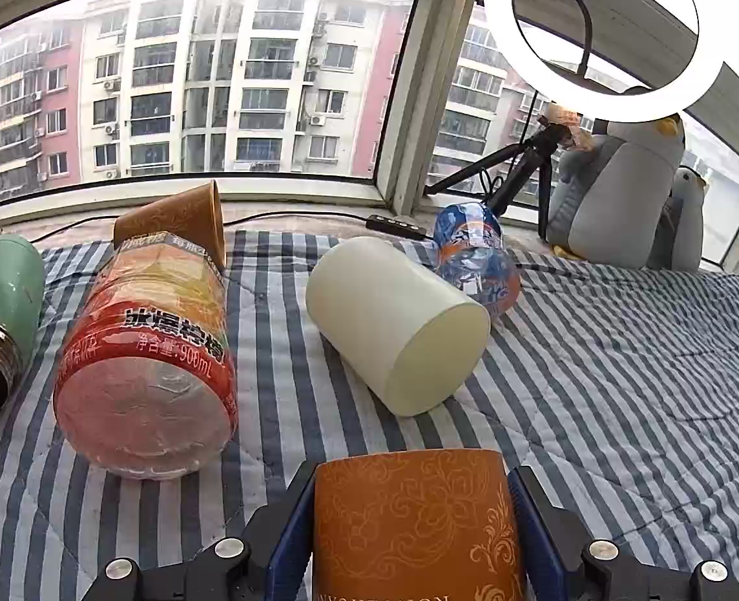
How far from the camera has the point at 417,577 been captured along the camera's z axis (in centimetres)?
6.5

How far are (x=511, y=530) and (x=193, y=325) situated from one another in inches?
5.45

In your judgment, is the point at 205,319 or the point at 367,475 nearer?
the point at 367,475

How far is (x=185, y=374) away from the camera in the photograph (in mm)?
138

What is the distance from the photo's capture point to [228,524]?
0.509ft

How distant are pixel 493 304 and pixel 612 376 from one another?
11.8 cm

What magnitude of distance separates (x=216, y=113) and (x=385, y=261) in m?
0.377

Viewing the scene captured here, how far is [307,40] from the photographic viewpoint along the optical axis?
40.5 cm

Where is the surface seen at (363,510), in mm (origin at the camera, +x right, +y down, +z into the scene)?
(-2, 45, 79)

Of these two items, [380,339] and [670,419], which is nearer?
[380,339]

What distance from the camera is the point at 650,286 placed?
0.432 meters

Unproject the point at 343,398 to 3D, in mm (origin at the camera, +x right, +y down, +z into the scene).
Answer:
(-16, 57, 229)

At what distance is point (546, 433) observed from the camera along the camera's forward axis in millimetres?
226

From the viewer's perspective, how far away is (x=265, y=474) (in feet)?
0.593

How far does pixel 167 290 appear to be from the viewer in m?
0.158

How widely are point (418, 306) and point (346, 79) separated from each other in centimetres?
39.0

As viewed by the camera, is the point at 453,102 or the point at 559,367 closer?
the point at 559,367

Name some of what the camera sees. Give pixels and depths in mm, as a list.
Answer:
- blue bottle (477, 257): 283 mm
- orange paper cup (422, 597): 62 mm
- large juice bottle (150, 358): 130 mm
- cream cup (396, 325): 181 mm
